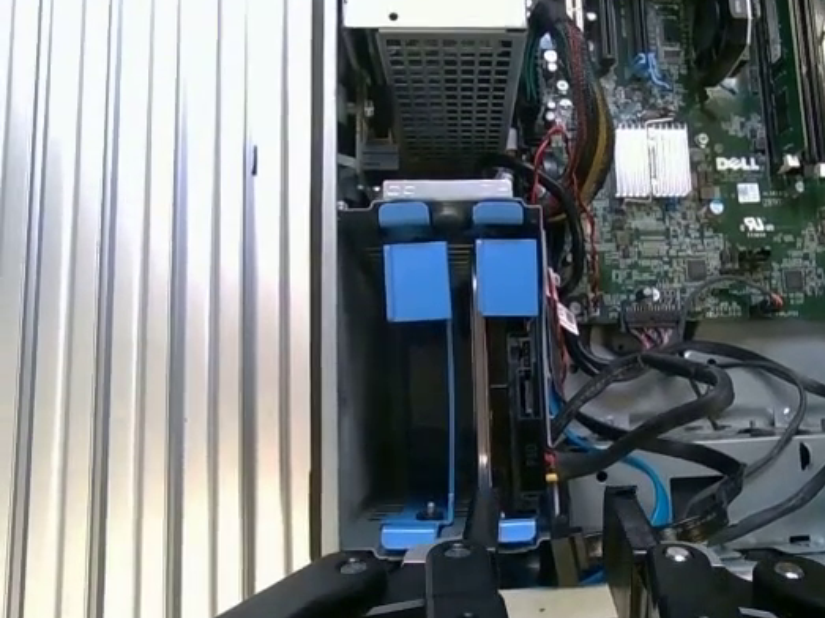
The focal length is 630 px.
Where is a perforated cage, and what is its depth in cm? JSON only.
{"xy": [453, 79], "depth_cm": 24.3}
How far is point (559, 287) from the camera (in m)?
0.302
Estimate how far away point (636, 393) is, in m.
0.351
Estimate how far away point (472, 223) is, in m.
0.216
